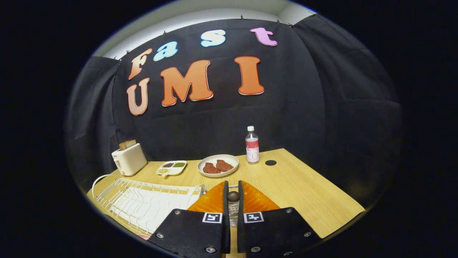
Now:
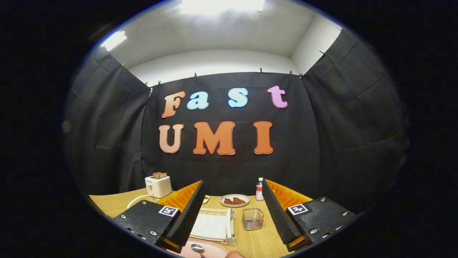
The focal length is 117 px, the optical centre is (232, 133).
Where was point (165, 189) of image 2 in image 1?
[135, 161]
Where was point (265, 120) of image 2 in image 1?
[250, 56]
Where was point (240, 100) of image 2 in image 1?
[216, 40]
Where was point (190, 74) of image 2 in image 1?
[159, 34]
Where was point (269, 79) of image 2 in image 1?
[252, 24]
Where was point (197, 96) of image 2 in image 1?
[165, 47]
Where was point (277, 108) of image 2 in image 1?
[264, 45]
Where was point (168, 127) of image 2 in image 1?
[134, 86]
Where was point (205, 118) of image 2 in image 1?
[173, 64]
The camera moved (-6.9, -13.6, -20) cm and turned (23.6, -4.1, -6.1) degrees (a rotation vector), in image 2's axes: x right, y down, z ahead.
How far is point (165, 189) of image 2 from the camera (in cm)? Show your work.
Same point in image 1: (135, 161)
Lens distortion: too large to triangulate
Depth ≈ 62.3 cm
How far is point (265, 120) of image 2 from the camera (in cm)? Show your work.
Same point in image 1: (250, 56)
Lens distortion: too large to triangulate
Depth ≈ 93.4 cm
